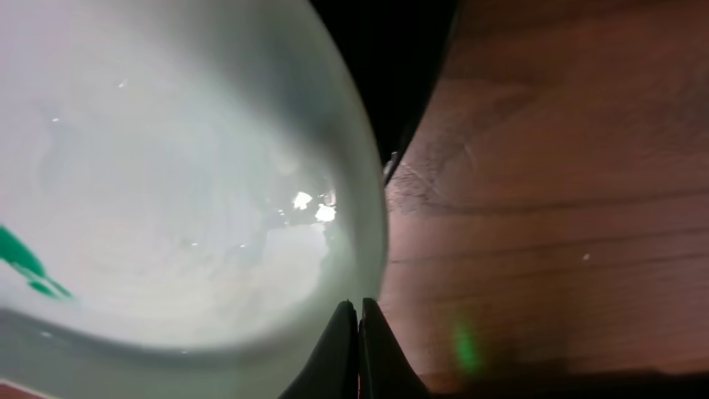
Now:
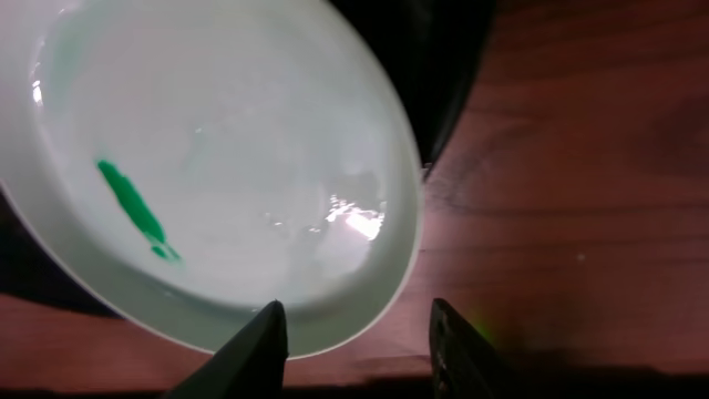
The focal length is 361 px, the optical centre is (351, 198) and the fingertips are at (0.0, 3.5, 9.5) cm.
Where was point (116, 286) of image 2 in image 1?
out of view
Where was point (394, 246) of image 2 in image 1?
[352, 258]
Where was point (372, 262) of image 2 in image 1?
[327, 281]
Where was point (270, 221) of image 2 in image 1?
[182, 242]
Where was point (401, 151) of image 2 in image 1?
[349, 130]
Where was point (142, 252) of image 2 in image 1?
[18, 289]
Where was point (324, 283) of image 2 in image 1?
[265, 313]
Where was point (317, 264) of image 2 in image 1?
[254, 290]
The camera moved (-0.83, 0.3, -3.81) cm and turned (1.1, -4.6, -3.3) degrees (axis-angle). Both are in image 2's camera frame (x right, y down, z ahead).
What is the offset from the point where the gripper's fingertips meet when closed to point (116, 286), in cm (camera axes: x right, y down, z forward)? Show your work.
Match in image 1: out of view, so can't triangulate
Depth by eye ≈ 17.9 cm
Right of the camera ≈ -11.8 cm
Down from the camera ≈ 4.4 cm
From the fingertips = (right, down, depth) − fingertips = (-11.8, 4.4, 17.9) − (0.0, 3.5, 9.5) = (-11.8, 0.9, 8.4) cm
Would the fingertips close on that exact spot? no
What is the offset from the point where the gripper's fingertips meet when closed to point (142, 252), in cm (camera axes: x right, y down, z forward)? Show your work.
Match in image 1: (18, 289)
Lens distortion: small
Without the rotation = (18, 289) rotated by (-1.1, 4.6, 3.3) degrees = (62, 273)
Disparity in x = 62 − 142 = -80 px
Pixels from centre = 62 − 351 = -289 px
Depth = (focal length × move right − pixels from centre × move ahead) / disparity = (361 × (-0.83) − (-289) × (-3.81)) / (-80) = (-299.63 − 1101.09) / (-80) = -1400.72 / (-80) = 17.5 cm
Right of the camera = (x − centre x) × depth / focal length = (142 − 351) × 17.5 / 361 = -10.1 cm
Down from the camera = (y − centre y) × depth / focal length = (252 − 198) × 17.5 / 361 = 2.6 cm
From the fingertips = (right, down, depth) − fingertips = (-10.1, 2.6, 17.5) − (0.0, 3.5, 9.5) = (-10.1, -0.9, 8.0) cm
Would the fingertips close on that exact spot? no
